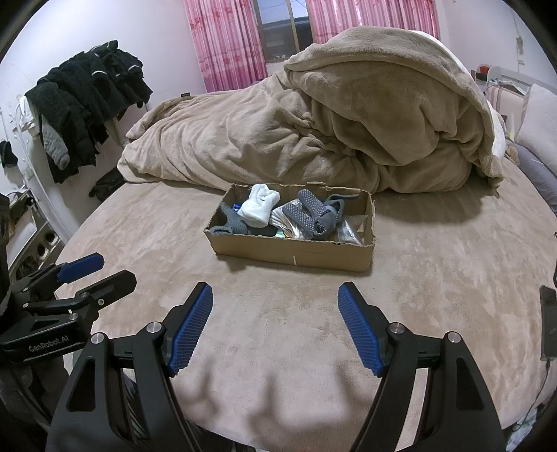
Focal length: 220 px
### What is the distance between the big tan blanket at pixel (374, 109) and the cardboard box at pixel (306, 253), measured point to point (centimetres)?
roughly 24.4cm

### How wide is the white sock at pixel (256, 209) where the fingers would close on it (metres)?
roughly 0.040m

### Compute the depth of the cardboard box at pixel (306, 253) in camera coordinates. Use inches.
roughly 11.6in

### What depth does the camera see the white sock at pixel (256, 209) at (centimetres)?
roughly 31.5cm

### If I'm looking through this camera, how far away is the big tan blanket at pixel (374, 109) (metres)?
roughly 0.265m

